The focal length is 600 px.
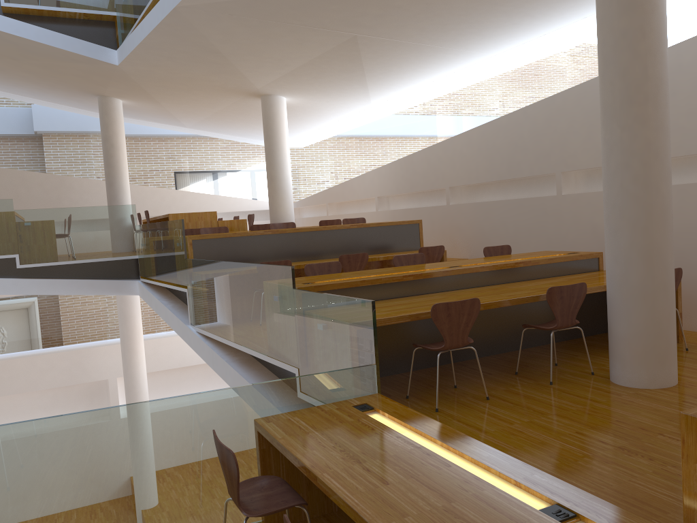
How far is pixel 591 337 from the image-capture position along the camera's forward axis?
5699mm

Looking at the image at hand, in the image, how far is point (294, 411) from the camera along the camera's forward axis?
10.8 ft

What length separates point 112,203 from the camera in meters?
11.4

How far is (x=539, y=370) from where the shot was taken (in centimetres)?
467

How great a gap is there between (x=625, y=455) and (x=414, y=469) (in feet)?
4.09

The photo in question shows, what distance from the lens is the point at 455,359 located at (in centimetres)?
508

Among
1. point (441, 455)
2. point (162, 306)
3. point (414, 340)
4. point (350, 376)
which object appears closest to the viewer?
point (441, 455)

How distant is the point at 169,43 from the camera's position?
754 cm

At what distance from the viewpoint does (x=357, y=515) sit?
2.12 meters

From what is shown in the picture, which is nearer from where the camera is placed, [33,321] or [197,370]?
[33,321]

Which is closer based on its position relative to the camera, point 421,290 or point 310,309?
point 310,309

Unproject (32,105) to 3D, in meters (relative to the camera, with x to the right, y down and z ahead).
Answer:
(-6.58, -3.25, 12.57)

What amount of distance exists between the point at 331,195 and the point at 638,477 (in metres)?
10.3

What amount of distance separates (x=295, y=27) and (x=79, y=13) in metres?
3.97

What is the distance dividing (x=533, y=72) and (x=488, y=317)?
3.66 metres

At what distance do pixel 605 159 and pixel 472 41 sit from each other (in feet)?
12.0

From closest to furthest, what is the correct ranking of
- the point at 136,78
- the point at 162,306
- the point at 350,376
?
the point at 350,376
the point at 162,306
the point at 136,78

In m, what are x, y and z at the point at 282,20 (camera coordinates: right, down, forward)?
(-0.72, -2.61, 6.54)

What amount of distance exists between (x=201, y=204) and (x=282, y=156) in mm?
4304

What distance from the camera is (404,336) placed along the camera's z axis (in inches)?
191

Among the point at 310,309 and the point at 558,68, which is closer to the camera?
the point at 310,309

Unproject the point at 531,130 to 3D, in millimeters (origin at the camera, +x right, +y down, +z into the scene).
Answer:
(2220, -1586, 7304)

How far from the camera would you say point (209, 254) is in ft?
23.1
